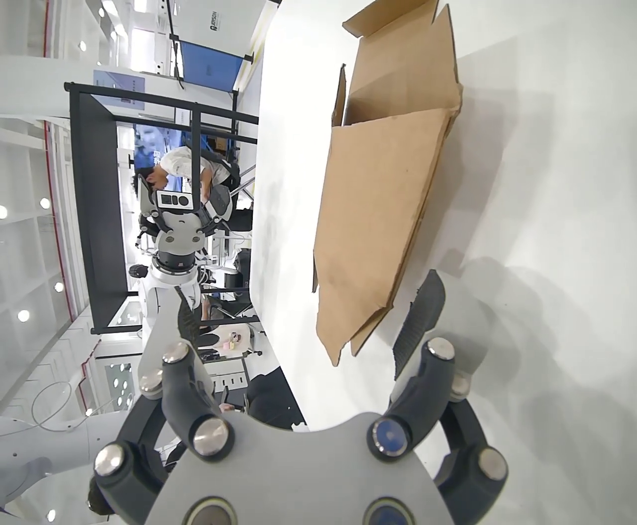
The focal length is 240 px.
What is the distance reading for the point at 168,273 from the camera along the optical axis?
0.428 meters

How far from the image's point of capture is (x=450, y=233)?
0.367 ft

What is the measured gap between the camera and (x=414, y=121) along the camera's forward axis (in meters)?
0.096

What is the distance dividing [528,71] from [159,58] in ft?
17.472

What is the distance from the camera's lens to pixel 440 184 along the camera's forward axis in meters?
0.117

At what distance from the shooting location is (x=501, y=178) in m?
0.090

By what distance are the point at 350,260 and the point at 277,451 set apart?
100mm

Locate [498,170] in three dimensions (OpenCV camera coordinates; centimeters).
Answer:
(7.8, -3.6, 9.1)

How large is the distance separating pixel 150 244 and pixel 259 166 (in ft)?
0.872

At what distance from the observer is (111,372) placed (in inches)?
144.85

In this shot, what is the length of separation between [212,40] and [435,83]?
3.595 meters

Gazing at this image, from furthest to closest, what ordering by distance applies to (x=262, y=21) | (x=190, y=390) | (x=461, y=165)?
(x=262, y=21) > (x=461, y=165) > (x=190, y=390)

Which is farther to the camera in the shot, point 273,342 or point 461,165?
point 273,342

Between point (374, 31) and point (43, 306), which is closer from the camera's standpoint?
point (374, 31)

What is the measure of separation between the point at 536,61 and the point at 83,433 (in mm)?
759

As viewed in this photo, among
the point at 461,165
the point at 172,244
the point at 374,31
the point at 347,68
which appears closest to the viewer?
the point at 461,165

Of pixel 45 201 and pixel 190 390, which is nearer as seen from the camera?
pixel 190 390

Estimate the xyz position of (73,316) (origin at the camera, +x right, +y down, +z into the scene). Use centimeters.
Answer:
(-420.4, 101.7, 427.5)

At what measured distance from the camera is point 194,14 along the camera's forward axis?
229.2 cm

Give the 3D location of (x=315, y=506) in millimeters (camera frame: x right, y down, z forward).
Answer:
(2, 48, 45)

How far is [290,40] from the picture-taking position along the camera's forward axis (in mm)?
339

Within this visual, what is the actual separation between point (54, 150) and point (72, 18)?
188.1 cm

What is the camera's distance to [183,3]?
2189mm
